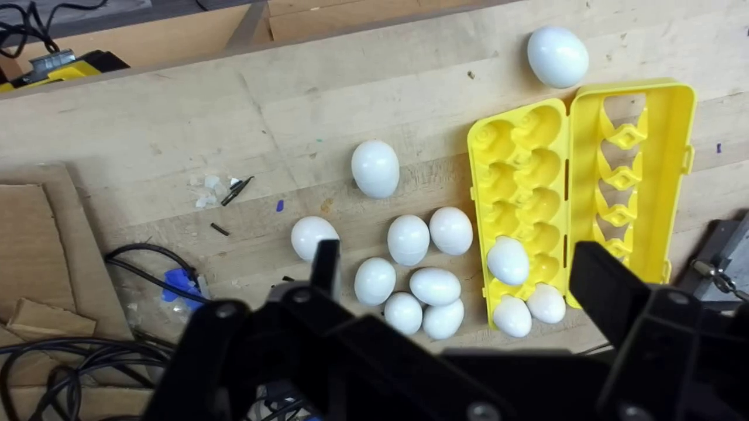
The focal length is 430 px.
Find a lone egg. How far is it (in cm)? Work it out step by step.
Location: (558, 57)
Endpoints: (527, 57), (588, 57)
Span in pixels = 588 − 527 = 61 px
Real span ≈ 5.5 cm
Distance from the camera = focal length × real span / span in pixels = 430 × 5.5 / 61 = 38.8 cm
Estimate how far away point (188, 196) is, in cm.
41.9
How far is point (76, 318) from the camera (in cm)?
44.1
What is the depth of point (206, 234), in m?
0.444
